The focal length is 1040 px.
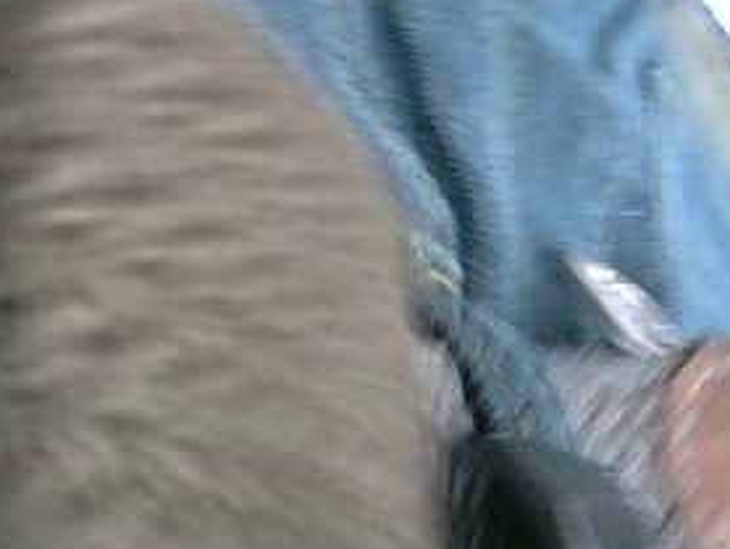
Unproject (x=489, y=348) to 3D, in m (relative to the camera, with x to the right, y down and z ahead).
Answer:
(0.015, 0.009, 0.126)

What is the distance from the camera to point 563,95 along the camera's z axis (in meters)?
0.23

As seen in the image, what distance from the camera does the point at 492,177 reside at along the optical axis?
19.1 centimetres

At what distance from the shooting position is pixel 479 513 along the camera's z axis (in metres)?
0.08

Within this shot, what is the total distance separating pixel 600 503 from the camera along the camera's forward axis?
0.08m

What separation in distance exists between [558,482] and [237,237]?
0.118ft

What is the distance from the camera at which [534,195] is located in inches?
7.94

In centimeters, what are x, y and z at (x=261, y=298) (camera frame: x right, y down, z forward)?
(-0.6, 0.2, 6.3)

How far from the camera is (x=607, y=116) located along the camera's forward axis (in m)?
0.25

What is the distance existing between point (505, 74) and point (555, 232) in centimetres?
3.4

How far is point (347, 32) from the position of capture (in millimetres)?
173

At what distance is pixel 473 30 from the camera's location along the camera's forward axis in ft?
0.69

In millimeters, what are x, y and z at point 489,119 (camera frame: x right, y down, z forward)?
(23, -28, 198)

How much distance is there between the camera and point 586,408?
0.13 meters
